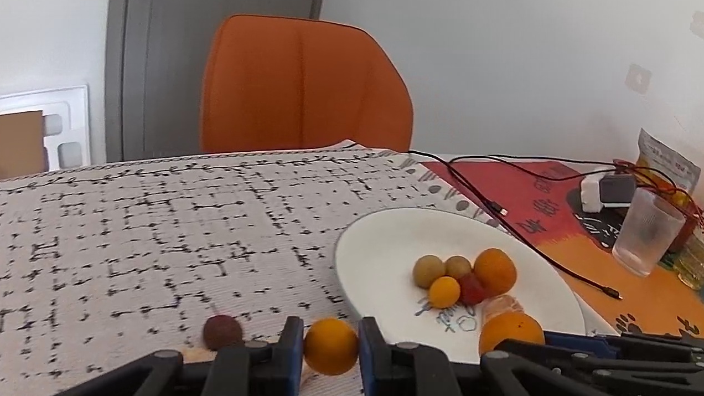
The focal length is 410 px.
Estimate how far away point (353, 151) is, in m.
0.57
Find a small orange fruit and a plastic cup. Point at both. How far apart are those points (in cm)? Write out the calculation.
Small orange fruit: at (329, 343), depth: about 14.1 cm
Plastic cup: at (652, 222), depth: about 42.2 cm
Gap across the image: about 42.3 cm
Depth gap = 42.2 - 14.1 = 28.1 cm
Total distance = sqrt(gap across the image^2 + depth gap^2) = sqrt(42.3^2 + 28.1^2) = 50.8 cm
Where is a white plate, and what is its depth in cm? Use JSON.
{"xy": [378, 250], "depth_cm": 33.7}
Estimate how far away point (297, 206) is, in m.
0.41
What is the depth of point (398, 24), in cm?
125.8
